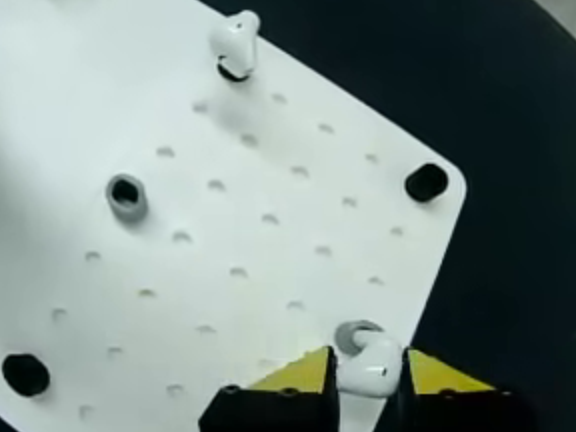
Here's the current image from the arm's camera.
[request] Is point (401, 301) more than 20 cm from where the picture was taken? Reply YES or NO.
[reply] NO
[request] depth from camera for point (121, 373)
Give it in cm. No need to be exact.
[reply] 11
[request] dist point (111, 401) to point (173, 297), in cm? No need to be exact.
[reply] 4
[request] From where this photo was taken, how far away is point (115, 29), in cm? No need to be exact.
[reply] 14
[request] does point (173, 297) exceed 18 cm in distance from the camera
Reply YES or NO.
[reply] NO
